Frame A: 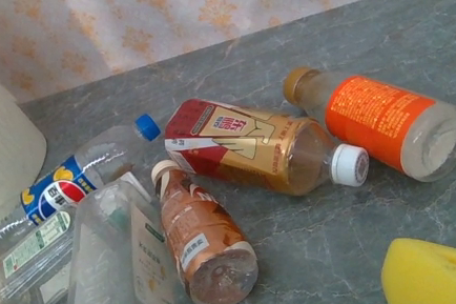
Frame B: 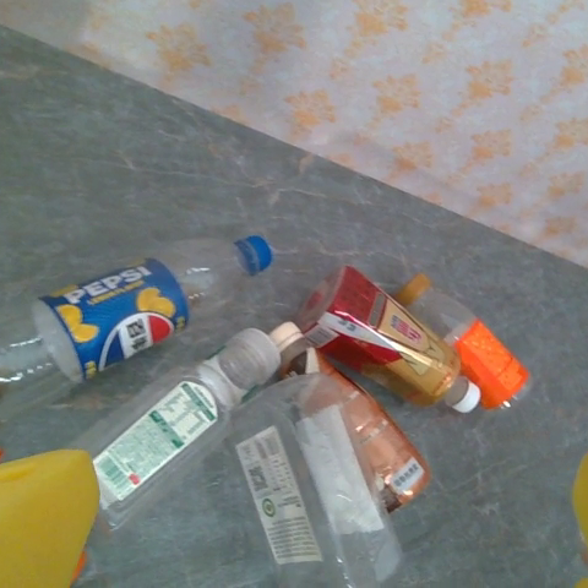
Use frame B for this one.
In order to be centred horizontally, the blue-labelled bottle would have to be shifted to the right.
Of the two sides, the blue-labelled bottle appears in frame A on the left.
